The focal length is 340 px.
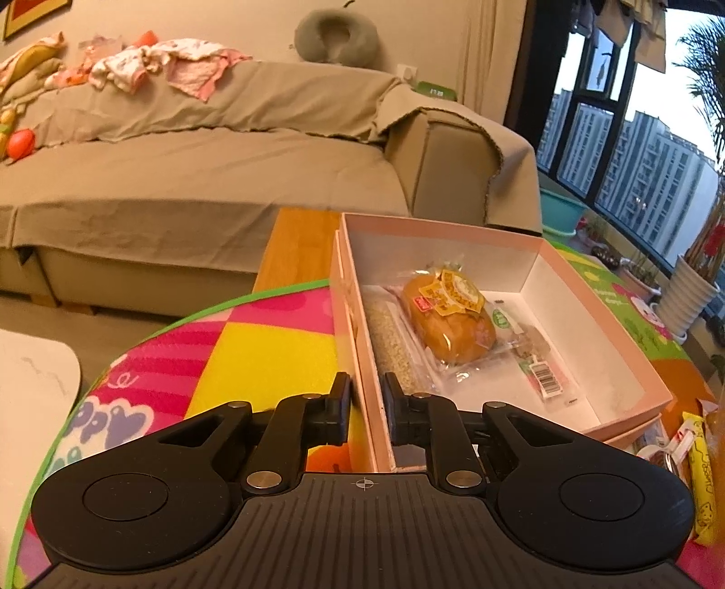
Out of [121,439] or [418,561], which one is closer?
[418,561]

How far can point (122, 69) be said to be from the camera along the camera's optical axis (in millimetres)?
820

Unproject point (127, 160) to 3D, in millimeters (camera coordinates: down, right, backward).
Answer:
(-407, -699, -747)

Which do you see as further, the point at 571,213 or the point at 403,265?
the point at 571,213

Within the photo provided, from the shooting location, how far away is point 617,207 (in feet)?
7.34

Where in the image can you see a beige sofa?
[227, 181]

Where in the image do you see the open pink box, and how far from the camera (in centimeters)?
(607, 331), 20.8 centimeters

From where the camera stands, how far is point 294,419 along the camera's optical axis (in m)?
0.08

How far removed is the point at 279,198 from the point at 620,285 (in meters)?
0.63

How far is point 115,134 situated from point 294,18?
0.93 metres

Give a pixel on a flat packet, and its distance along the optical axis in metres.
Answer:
(539, 372), 0.236 metres

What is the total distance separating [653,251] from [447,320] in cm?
272.3

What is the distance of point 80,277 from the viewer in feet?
2.33

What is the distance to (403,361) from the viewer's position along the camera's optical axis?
0.22 meters

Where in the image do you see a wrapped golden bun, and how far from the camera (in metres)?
[449,317], 0.238 metres

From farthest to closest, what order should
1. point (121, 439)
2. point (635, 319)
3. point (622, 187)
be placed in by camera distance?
point (622, 187)
point (635, 319)
point (121, 439)

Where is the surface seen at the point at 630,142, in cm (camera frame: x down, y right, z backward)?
(-130.8, 222.0, -192.5)

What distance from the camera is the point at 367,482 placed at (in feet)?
0.20

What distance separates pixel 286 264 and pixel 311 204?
14.88 inches

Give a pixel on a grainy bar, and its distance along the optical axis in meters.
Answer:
(390, 340), 0.231 meters

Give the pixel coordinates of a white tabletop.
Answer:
(32, 385)

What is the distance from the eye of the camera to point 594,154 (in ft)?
7.78

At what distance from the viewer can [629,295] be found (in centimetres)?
38.0
